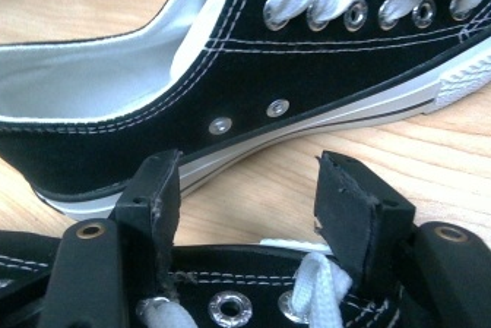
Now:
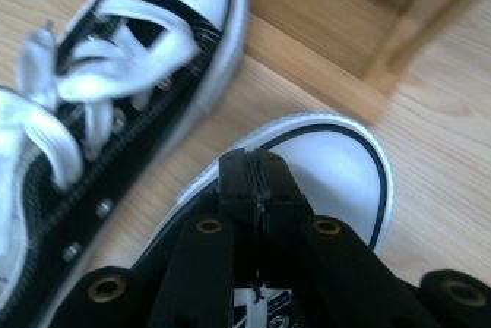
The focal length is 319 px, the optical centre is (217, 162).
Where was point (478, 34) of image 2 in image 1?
out of view
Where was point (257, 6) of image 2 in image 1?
out of view
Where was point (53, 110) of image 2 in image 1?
out of view
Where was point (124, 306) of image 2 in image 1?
on the gripper
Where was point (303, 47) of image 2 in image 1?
out of view
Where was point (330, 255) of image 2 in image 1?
on the gripper
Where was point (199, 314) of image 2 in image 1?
on the gripper
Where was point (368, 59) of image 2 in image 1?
out of view
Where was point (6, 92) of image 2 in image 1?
out of view
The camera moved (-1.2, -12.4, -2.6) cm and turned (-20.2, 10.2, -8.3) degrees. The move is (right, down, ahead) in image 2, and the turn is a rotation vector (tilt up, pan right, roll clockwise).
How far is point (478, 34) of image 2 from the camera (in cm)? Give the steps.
Same point in image 1: out of view, so can't triangulate
Depth by eye: about 20.8 cm
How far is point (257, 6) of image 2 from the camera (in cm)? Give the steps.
Same point in image 1: out of view, so can't triangulate
Depth by eye: about 20.6 cm
